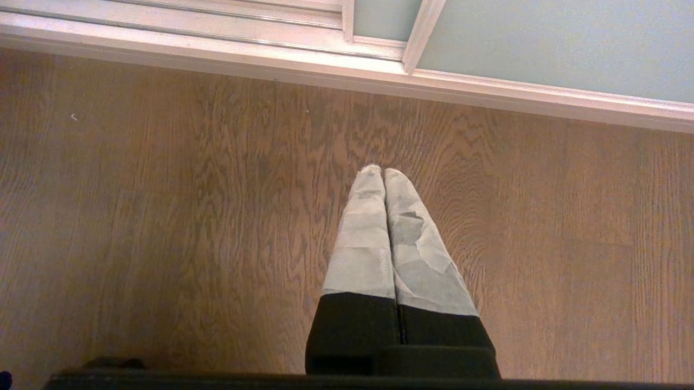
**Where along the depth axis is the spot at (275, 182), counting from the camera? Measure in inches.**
The depth of the spot at (275, 182) is 24.3 inches.

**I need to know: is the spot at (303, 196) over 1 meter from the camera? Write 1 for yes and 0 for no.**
0

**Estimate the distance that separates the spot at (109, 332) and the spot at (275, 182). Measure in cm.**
The estimated distance from the spot at (275, 182) to the spot at (109, 332) is 38.0 centimeters.

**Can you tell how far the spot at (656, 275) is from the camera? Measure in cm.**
In camera coordinates, the spot at (656, 275) has a depth of 65.8 centimeters.

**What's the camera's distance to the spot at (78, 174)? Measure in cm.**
The distance between the lens and the spot at (78, 174) is 60.4 centimeters.

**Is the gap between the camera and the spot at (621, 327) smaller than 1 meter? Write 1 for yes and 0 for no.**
1

